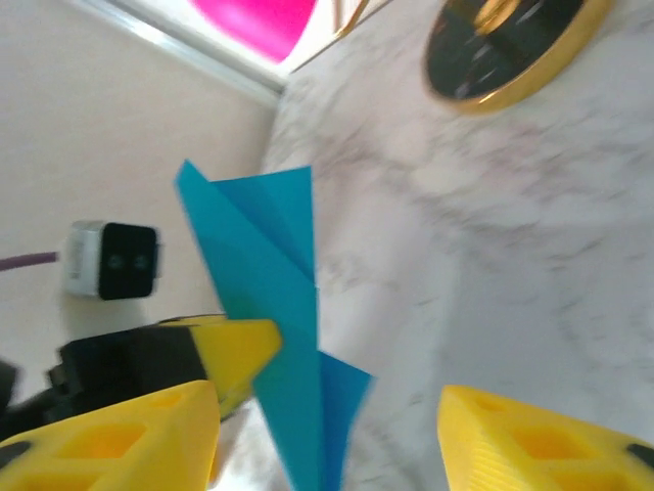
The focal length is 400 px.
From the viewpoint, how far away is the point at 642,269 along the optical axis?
0.660 ft

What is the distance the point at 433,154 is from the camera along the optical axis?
355 millimetres

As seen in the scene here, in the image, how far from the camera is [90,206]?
638 mm

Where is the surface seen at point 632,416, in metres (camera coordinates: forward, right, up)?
(0.188, 0.144, -0.079)

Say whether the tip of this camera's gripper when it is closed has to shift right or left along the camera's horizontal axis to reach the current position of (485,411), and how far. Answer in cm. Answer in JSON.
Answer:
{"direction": "right", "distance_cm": 2.9}

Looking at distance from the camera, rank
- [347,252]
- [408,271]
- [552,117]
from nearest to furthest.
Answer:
[552,117] < [408,271] < [347,252]

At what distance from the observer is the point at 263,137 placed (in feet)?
2.615

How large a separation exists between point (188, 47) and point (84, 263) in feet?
2.018

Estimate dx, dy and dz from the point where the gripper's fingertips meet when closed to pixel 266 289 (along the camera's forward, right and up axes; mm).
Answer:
(107, -31, 16)

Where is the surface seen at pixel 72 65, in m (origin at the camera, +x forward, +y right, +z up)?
(0.624, -0.399, 0.286)

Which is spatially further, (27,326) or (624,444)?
(27,326)

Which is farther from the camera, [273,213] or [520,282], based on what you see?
[520,282]

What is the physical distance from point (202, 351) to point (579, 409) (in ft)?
0.632

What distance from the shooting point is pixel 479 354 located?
263mm

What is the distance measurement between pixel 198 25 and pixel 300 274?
62.7 centimetres

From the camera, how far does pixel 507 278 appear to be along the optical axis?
26.2 centimetres

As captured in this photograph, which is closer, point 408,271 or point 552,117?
point 552,117

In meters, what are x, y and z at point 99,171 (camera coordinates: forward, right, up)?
(0.645, -0.367, 0.125)

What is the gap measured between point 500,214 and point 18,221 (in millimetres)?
654

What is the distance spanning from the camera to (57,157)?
0.615 meters

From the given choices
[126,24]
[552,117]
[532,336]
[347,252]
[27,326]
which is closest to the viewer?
[532,336]

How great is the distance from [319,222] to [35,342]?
0.477m

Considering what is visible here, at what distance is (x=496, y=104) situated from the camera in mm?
301

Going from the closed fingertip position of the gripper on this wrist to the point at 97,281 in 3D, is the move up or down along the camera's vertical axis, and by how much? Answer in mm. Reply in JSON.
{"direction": "up", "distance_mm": 19}

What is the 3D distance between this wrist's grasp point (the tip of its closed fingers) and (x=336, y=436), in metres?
0.121

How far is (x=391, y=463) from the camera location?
0.298 metres

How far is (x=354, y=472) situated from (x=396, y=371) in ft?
0.300
